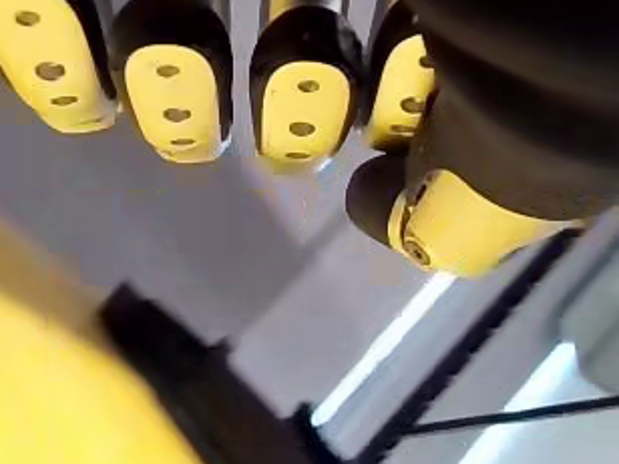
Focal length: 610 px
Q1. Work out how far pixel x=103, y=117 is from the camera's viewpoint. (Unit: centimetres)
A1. Maybe 12.7 cm.

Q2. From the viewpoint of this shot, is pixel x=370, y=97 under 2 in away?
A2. no

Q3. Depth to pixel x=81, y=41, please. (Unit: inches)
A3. 4.0 in.

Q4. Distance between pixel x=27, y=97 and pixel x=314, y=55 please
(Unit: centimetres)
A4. That's roughly 5.9 cm.

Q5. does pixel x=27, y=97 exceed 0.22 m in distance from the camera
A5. no

